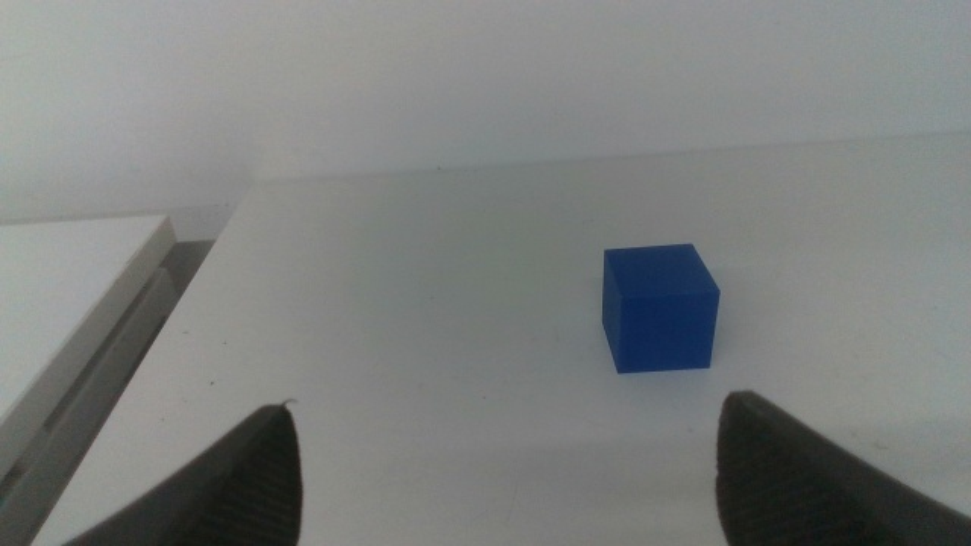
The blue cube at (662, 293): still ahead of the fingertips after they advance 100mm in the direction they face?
yes
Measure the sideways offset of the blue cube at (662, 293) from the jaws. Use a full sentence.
The left-right offset of the blue cube at (662, 293) with respect to the end effector is 86mm right.
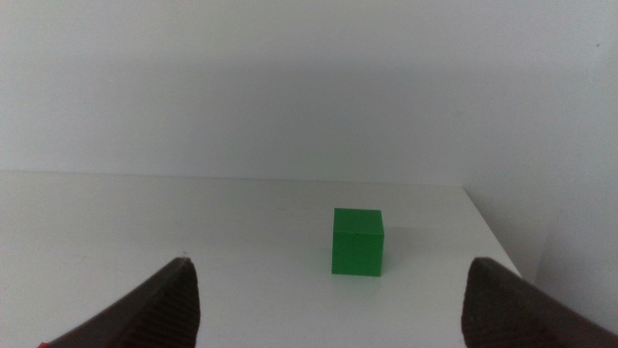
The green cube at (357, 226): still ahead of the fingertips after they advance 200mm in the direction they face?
yes
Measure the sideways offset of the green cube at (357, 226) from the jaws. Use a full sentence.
The left-right offset of the green cube at (357, 226) with respect to the end effector is 41mm right.
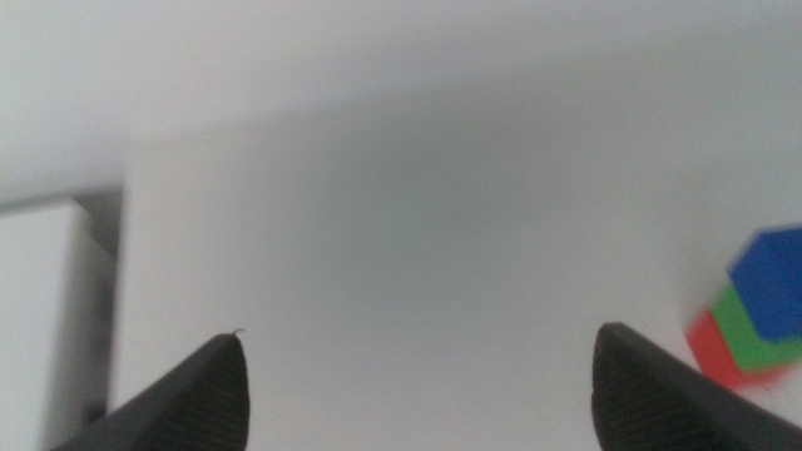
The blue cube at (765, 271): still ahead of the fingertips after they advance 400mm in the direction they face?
no
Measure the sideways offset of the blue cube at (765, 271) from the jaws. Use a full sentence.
The left-right offset of the blue cube at (765, 271) with respect to the end effector is 218mm right.
